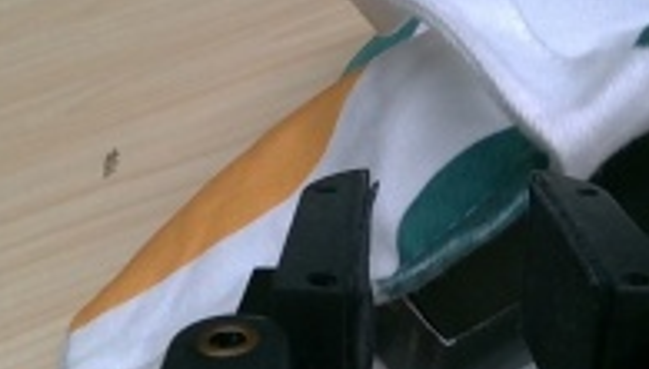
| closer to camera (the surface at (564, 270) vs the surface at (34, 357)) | The surface at (564, 270) |
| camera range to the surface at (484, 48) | 14.9 centimeters |
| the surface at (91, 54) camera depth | 35.9 centimeters |
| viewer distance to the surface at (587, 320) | 7.9 centimeters |
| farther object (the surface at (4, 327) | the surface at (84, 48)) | The surface at (84, 48) |
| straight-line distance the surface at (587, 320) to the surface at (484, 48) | 8.2 centimeters |
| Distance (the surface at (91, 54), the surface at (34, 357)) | 16.0 centimeters |
